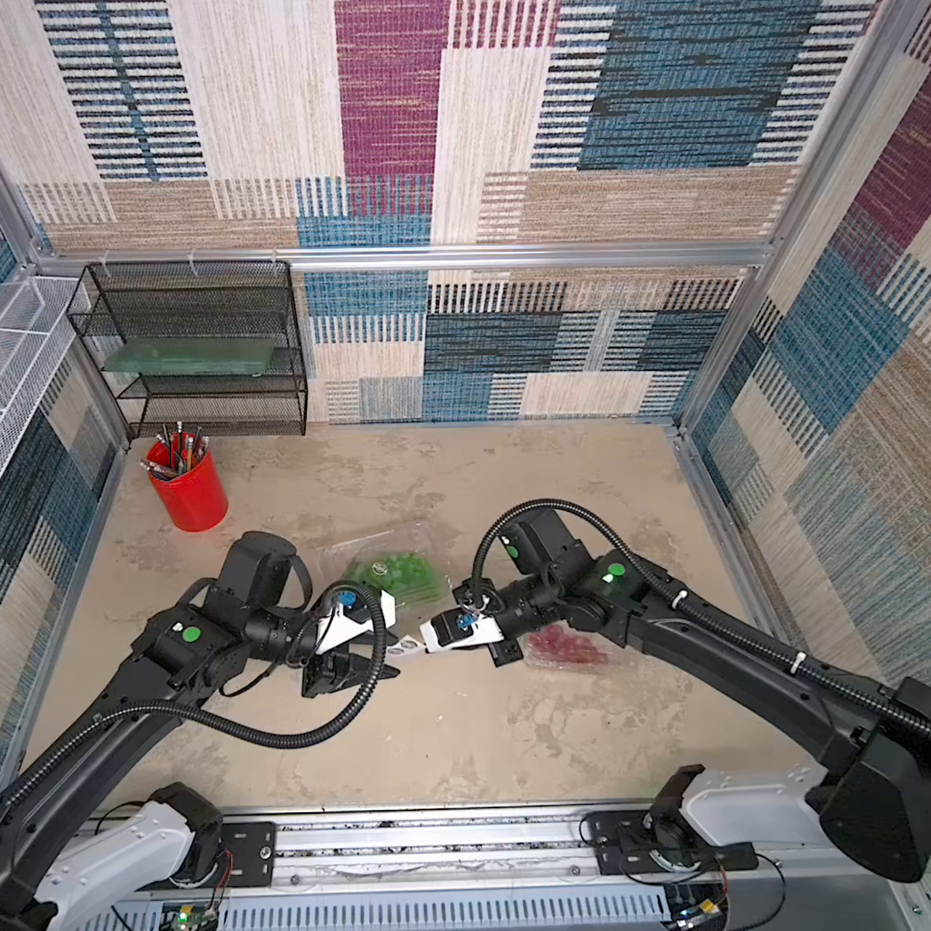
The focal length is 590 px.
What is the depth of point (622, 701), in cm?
87.5
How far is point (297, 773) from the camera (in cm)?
81.4
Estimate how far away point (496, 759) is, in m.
0.825
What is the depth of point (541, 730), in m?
0.849
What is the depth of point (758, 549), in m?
1.054
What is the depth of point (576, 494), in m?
1.122
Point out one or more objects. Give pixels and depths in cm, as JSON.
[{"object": "red pen cup", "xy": [184, 474], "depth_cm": 97.2}, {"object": "green tray on shelf", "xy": [149, 356], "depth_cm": 100.0}, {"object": "pens in cup", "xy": [178, 454], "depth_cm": 101.3}, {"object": "black wire mesh shelf", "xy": [175, 343], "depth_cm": 109.2}]
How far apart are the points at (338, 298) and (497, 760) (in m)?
0.789
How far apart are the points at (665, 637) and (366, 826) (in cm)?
49.9
